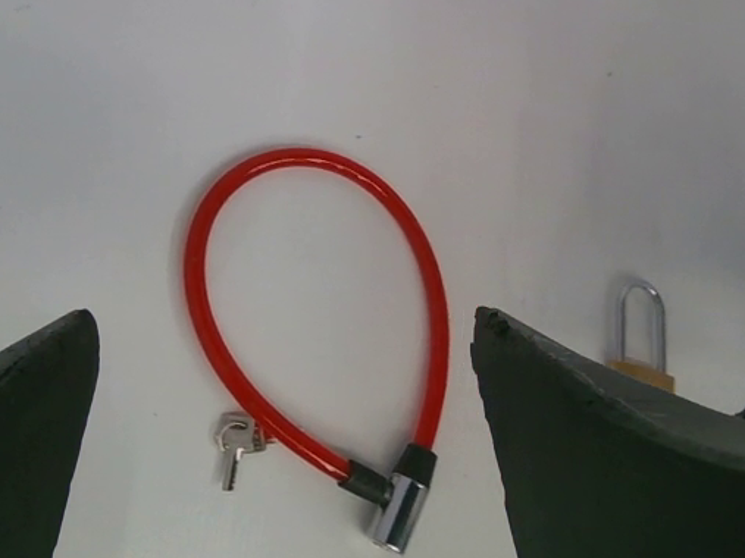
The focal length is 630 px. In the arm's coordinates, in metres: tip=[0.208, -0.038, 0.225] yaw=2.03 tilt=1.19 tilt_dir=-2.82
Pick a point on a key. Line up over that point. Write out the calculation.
Key: pixel (243, 439)
Where the gripper would land: (154, 387)
Error right in the picture: about 0.049 m
Error up in the picture: about -0.028 m
Picture right, in the arm's axes = (cos(yaw), sin(yaw)) = (cos(2.03), sin(2.03)) = (-0.443, 0.896)
Picture up, in the arm's axes = (-sin(yaw), cos(yaw)) = (-0.896, -0.443)
Move = error right * picture right + error up * picture up = 0.049 * (-0.443, 0.896) + (-0.028) * (-0.896, -0.443) = (0.003, 0.056) m
New position = tip + move = (0.208, -0.038) + (0.003, 0.056) = (0.211, 0.018) m
Distance to move = sqrt(0.003^2 + 0.056^2) = 0.056 m
Lined up before moving (within 0.02 m)? 0.056 >= 0.02, so no
